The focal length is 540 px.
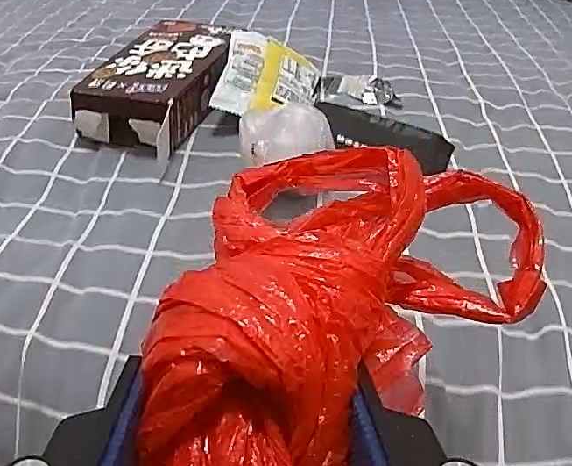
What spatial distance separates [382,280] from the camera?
12.2 centimetres

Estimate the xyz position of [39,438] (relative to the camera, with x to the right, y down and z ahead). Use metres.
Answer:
(-0.118, 0.100, 0.229)

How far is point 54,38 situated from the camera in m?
0.609

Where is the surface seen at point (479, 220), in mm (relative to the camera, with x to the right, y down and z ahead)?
(126, -8, 337)

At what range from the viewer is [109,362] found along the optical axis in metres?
0.247

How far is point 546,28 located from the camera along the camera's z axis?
697mm

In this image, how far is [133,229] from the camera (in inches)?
12.82

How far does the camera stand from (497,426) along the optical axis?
233mm

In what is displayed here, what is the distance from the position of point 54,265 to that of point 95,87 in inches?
6.19

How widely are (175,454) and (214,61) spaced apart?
1.204 ft

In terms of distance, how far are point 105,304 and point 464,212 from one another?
0.230 meters

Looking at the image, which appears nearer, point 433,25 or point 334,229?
point 334,229

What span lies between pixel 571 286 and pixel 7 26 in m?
0.759

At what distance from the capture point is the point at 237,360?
0.096m

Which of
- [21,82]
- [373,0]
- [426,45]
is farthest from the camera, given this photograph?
[373,0]

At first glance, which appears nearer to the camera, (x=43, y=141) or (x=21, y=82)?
(x=43, y=141)

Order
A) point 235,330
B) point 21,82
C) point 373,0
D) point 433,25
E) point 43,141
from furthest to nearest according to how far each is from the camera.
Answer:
point 373,0, point 433,25, point 21,82, point 43,141, point 235,330

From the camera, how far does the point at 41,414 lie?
0.762 feet

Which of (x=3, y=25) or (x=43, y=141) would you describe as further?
(x=3, y=25)

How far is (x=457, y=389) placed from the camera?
24.1 cm

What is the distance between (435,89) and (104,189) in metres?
0.312

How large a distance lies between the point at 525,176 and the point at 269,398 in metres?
0.348

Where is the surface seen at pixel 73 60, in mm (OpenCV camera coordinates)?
(-230, -190, 536)
